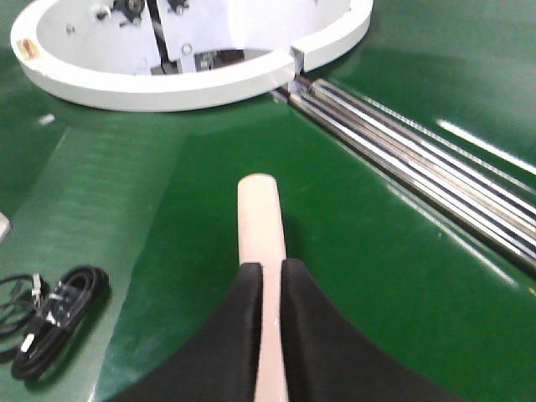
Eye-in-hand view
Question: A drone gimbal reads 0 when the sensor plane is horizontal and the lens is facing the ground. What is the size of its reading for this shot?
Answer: roughly 43°

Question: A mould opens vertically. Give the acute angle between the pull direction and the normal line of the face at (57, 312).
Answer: roughly 16°

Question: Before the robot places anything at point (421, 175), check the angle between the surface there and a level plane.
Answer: roughly 1°

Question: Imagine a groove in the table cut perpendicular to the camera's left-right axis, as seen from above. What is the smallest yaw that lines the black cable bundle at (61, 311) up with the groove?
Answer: roughly 15°

